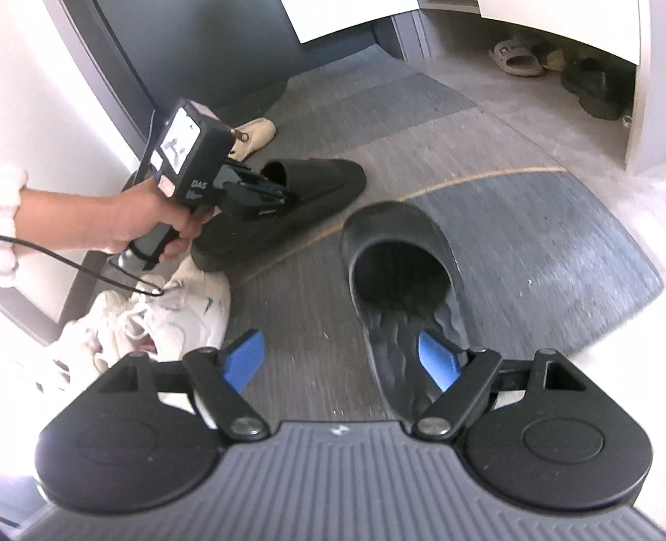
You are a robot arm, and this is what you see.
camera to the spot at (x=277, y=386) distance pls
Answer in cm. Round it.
about 33 cm
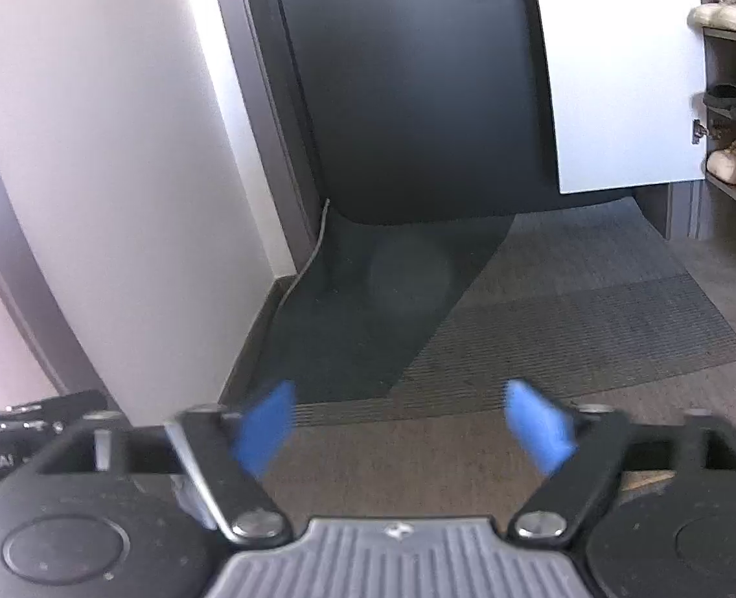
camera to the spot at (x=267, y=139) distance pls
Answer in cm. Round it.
about 102 cm
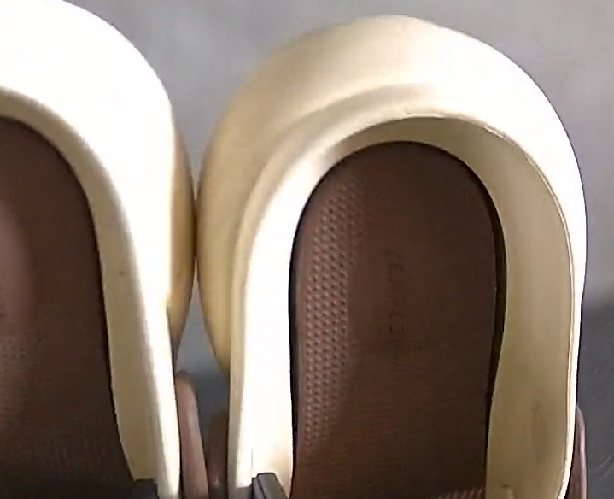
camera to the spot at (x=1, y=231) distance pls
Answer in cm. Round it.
about 13 cm
